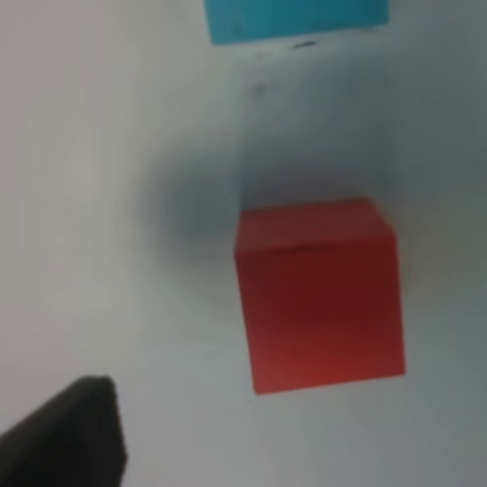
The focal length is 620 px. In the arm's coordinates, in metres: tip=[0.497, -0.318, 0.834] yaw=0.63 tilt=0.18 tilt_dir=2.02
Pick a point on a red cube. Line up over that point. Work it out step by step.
Red cube: pixel (320, 294)
Spot straight below the gripper: (326, 330)
Offset right in the picture: about -0.002 m
Offset up in the picture: about 0.009 m
Picture right, in the arm's axes = (cos(yaw), sin(yaw)) = (cos(0.63), sin(0.63)) = (0.808, 0.589)
Picture up, in the arm's axes = (-sin(yaw), cos(yaw)) = (-0.589, 0.808)
Move = offset right * picture right + offset up * picture up = -0.002 * (0.808, 0.589) + 0.009 * (-0.589, 0.808) = (-0.007, 0.006) m
New position = tip + move = (0.497, -0.318) + (-0.007, 0.006) = (0.490, -0.312) m
Length of the move = sqrt((-0.007)^2 + 0.006^2) = 0.009 m
Lined up before moving (within 0.02 m)? 0.009 < 0.02, so yes
